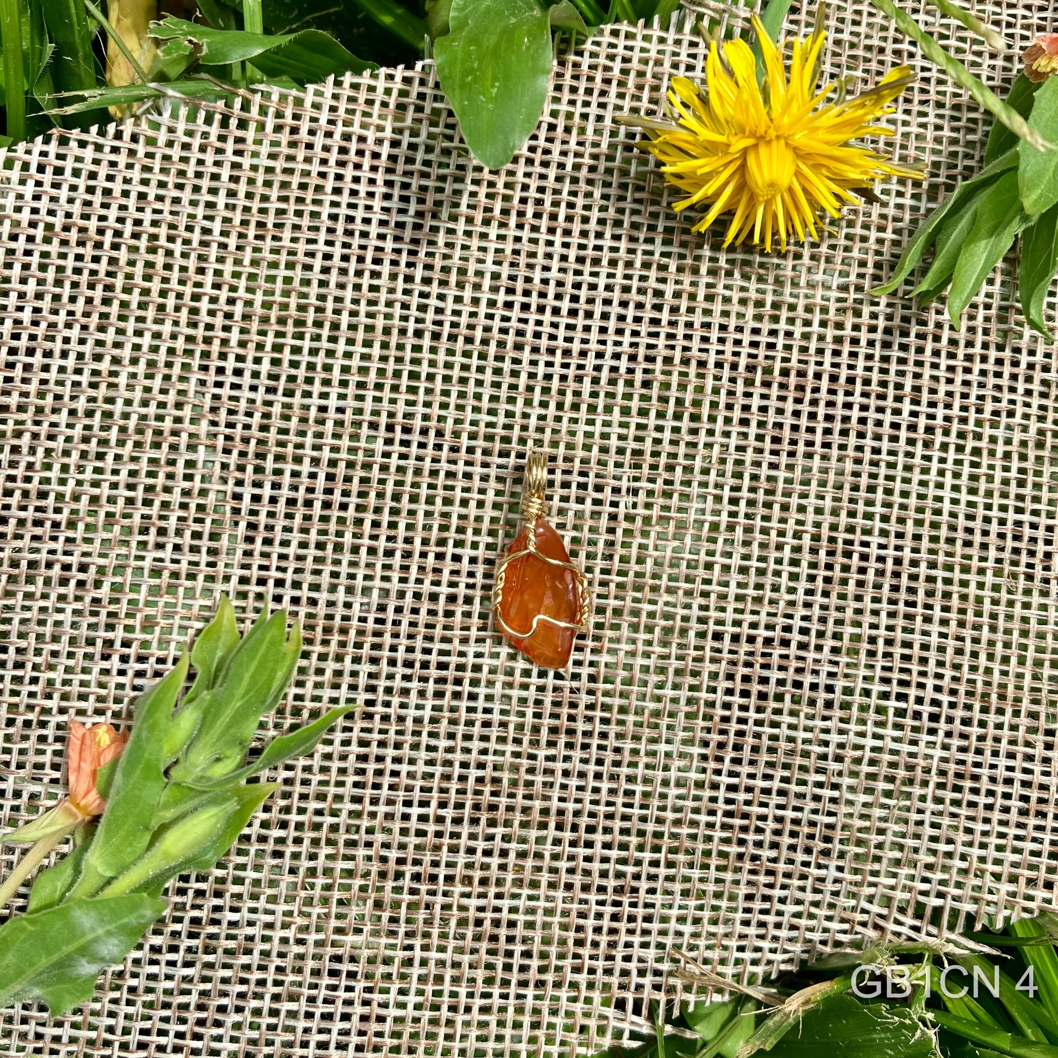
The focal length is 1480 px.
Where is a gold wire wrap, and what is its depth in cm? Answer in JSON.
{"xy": [530, 527], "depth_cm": 24.0}
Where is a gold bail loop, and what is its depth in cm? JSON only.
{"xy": [534, 487], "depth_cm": 24.1}
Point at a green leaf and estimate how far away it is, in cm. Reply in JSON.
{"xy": [134, 787], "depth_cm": 21.3}
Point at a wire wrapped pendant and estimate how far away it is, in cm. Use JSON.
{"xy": [539, 581], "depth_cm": 23.9}
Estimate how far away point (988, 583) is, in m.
0.248
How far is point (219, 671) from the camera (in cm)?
22.6
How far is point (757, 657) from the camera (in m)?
0.246
